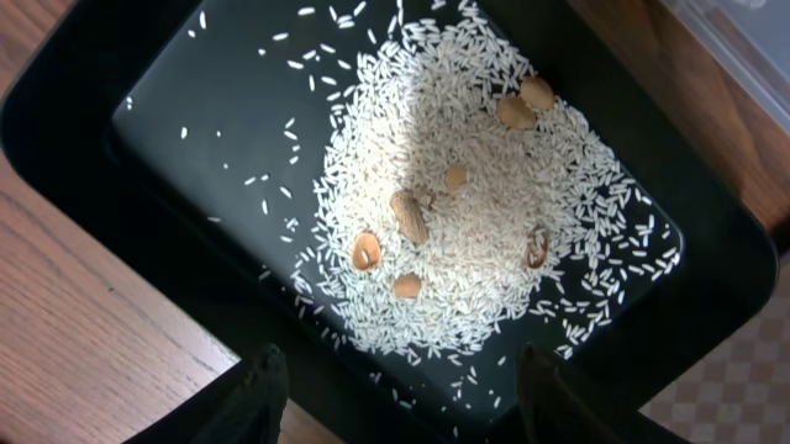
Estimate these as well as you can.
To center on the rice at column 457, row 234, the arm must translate right.
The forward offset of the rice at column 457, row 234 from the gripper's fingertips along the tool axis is 10 centimeters.
